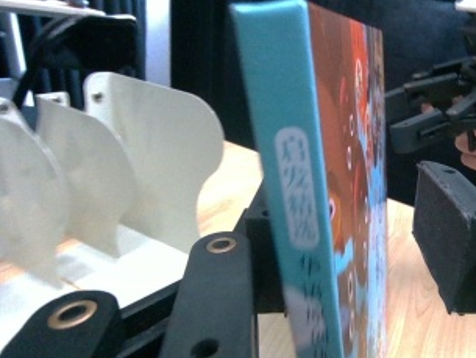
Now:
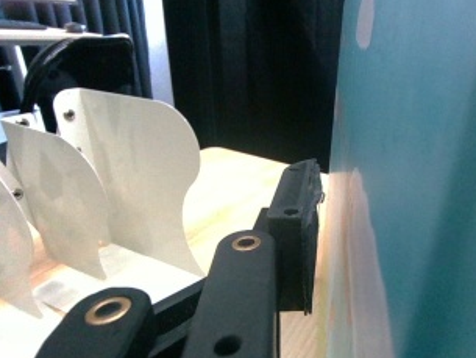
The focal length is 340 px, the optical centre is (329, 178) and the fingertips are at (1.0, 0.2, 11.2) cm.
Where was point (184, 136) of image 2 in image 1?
[209, 127]
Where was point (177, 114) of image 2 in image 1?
[204, 106]
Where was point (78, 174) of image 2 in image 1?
[101, 153]
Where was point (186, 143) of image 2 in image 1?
[210, 133]
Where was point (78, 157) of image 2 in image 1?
[110, 138]
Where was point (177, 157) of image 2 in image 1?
[197, 145]
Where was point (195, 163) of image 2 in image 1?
[218, 153]
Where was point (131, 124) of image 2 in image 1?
[153, 110]
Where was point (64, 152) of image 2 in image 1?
[92, 131]
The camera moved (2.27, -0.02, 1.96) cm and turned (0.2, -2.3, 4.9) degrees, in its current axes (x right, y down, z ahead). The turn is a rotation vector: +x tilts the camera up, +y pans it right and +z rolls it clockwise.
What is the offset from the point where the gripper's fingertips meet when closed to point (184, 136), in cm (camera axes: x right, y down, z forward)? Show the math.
In image 1: (209, 127)
Lens distortion: small
Corrected for the turn = (209, 127) rotated by (-0.2, 2.3, -4.9) degrees = (220, 139)
Disparity in x = 220 - 184 = 36 px
Pixels from centre = 220 - 329 = -109 px
Depth = (focal length * move right - pixels from centre * move ahead) / disparity = (340 * 2.27 - (-109) * 1.96) / 36 = (771.8 - (-213.64)) / 36 = 985.44 / 36 = 27.4 cm
Right of the camera = (x - centre x) * depth / focal length = (184 - 329) * 27.4 / 340 = -11.7 cm
Down from the camera = (y - centre y) * depth / focal length = (136 - 178) * 27.4 / 340 = -3.4 cm
Offset = (right, down, depth) - fingertips = (-11.7, -3.4, 27.4) - (1.0, 0.2, 11.2) = (-12.7, -3.6, 16.2) cm
Between the fingers? no
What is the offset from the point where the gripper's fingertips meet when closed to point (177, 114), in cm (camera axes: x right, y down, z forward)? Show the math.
In image 1: (204, 106)
Lens distortion: small
Corrected for the turn = (204, 106) rotated by (-0.2, 2.3, -4.9) degrees = (214, 118)
Disparity in x = 214 - 177 = 37 px
Pixels from centre = 214 - 329 = -115 px
Depth = (focal length * move right - pixels from centre * move ahead) / disparity = (340 * 2.27 - (-115) * 1.96) / 37 = (771.8 - (-225.4)) / 37 = 997.2 / 37 = 27.0 cm
Right of the camera = (x - centre x) * depth / focal length = (177 - 329) * 27.0 / 340 = -12.1 cm
Down from the camera = (y - centre y) * depth / focal length = (114 - 178) * 27.0 / 340 = -5.1 cm
Offset = (right, down, depth) - fingertips = (-12.1, -5.1, 27.0) - (1.0, 0.2, 11.2) = (-13.1, -5.3, 15.8) cm
Between the fingers? no
